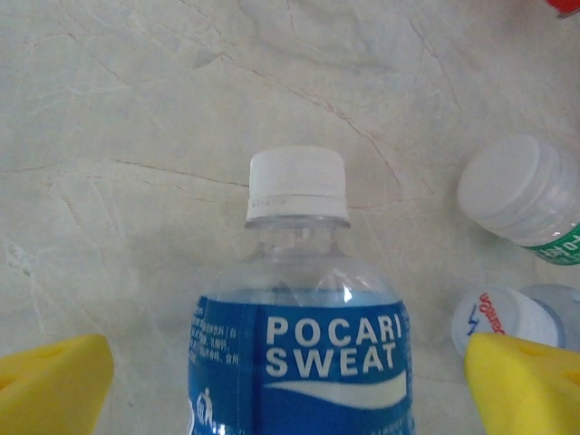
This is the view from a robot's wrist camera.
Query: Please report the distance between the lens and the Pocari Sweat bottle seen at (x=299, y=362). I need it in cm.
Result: 7.7 cm.
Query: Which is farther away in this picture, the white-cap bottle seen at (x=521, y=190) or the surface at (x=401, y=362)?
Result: The white-cap bottle seen at (x=521, y=190).
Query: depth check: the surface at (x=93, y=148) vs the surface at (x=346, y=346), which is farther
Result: The surface at (x=93, y=148).
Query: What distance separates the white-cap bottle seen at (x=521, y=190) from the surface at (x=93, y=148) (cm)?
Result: 15.4 cm.
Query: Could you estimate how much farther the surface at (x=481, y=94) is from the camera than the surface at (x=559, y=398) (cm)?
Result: 11.6 cm.
